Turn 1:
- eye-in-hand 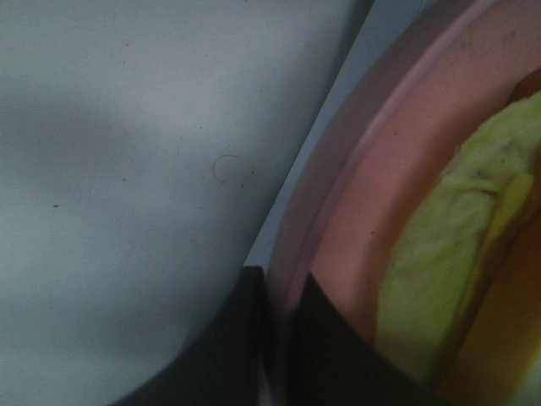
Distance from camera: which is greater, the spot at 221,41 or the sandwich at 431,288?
spot at 221,41
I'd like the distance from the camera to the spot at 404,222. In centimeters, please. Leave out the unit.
12.4
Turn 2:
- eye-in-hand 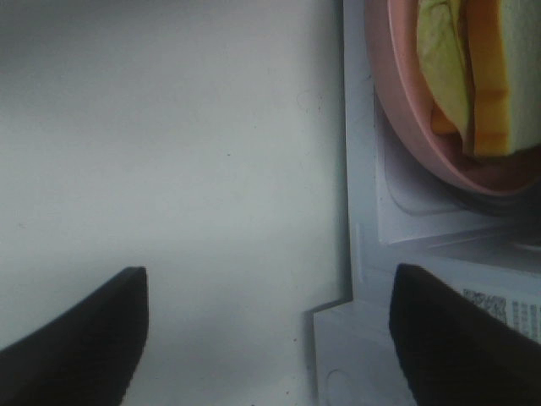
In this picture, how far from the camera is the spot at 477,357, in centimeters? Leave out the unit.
7.8
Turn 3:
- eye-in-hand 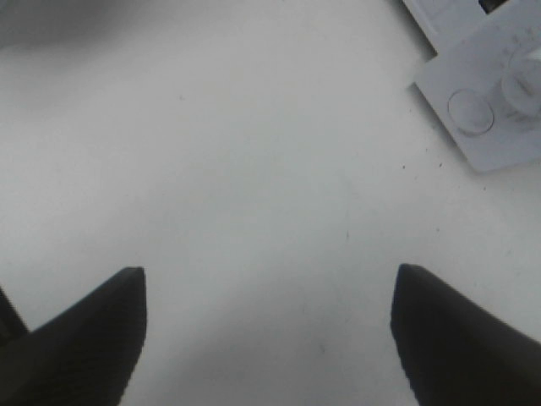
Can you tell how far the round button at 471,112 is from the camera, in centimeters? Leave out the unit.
30.1
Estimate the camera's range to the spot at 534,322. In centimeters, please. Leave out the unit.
34.1
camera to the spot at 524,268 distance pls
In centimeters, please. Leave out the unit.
34.9
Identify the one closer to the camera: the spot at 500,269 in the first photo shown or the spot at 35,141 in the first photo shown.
spot at 500,269 in the first photo shown
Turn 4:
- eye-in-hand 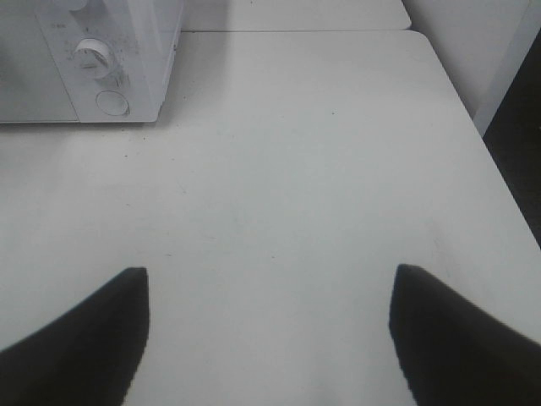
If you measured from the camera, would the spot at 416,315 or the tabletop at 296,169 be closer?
spot at 416,315
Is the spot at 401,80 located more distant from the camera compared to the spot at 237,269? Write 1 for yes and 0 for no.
1
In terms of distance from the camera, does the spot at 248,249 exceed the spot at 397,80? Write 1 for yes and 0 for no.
0
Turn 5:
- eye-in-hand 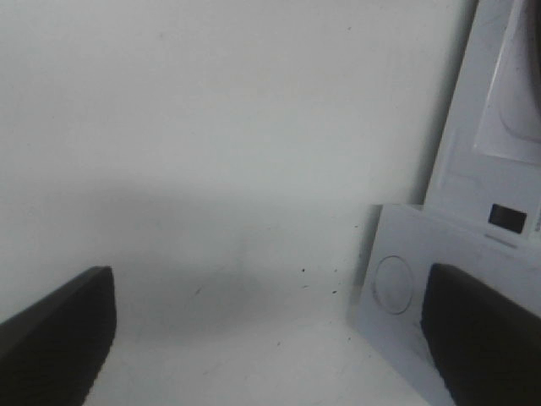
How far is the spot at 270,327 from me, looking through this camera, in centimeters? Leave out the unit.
30.1
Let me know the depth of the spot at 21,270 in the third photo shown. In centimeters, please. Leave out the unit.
25.3
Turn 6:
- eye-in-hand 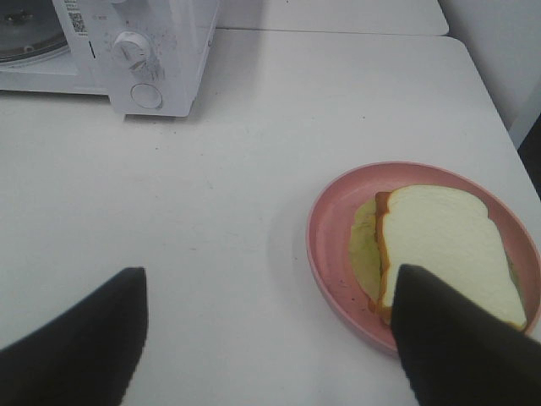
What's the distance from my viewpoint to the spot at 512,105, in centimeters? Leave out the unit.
56.7
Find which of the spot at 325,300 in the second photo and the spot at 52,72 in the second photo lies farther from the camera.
spot at 325,300 in the second photo
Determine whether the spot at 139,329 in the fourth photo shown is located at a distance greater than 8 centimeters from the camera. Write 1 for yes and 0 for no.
1
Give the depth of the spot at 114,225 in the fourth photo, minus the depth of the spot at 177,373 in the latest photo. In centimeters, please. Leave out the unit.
9.8
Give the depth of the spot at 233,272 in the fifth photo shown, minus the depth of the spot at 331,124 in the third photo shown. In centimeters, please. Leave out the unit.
-4.7
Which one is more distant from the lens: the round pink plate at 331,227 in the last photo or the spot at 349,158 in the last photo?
spot at 349,158 in the last photo
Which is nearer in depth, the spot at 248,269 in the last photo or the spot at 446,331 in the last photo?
spot at 446,331 in the last photo
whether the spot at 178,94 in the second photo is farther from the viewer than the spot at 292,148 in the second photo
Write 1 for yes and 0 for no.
0
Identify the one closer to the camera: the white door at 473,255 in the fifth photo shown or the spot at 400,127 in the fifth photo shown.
white door at 473,255 in the fifth photo shown
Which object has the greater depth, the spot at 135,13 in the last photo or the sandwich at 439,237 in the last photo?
spot at 135,13 in the last photo
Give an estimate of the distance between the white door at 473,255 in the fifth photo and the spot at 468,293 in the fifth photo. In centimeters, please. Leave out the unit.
13.6
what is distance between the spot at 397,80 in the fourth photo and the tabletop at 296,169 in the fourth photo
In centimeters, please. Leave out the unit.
23.4
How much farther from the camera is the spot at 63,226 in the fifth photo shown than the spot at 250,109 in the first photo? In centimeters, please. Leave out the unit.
3.7
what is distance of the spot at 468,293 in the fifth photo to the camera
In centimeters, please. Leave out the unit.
9.9
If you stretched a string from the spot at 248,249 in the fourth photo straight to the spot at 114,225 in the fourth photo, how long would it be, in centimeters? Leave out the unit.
14.0
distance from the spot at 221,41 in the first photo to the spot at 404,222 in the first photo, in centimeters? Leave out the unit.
11.0
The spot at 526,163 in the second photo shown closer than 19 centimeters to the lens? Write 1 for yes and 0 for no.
0
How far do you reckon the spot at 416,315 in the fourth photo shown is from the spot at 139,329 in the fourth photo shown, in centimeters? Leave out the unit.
7.0
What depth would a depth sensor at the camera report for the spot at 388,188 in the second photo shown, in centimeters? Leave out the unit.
26.7
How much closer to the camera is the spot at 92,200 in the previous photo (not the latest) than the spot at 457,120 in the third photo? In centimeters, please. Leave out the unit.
7.9
